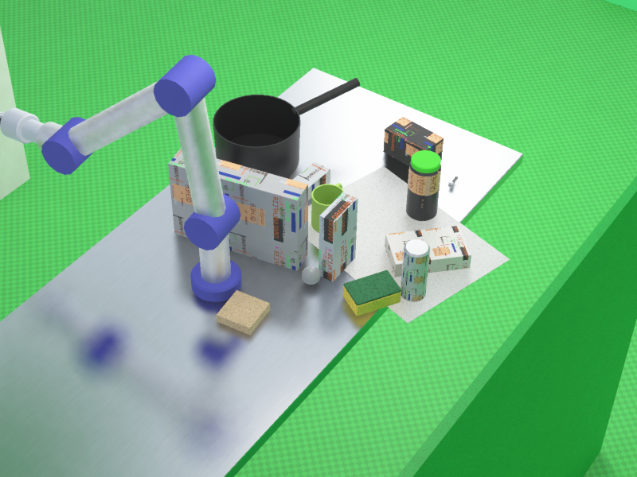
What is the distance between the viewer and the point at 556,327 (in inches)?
90.31

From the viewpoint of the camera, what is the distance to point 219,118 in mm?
2809

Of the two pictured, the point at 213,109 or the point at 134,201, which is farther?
the point at 213,109

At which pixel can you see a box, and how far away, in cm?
(338, 236), 247.4 cm

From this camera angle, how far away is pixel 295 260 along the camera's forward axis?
255.1 centimetres

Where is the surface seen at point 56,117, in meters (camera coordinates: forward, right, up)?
(4.415, -0.955, 0.442)

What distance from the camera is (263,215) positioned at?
8.211 feet

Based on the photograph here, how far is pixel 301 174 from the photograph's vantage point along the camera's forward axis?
2744mm

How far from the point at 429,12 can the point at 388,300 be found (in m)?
2.713

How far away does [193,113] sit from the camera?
221.7 cm

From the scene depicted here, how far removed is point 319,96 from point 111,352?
31.88 inches

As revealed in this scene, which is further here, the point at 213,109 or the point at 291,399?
the point at 213,109

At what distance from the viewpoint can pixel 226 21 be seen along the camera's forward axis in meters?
4.893

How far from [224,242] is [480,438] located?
25.64 inches

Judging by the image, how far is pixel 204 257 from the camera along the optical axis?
2.447m

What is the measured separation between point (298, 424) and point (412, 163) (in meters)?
1.071

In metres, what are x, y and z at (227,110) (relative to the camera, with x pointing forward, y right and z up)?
(2.828, -0.213, 0.298)
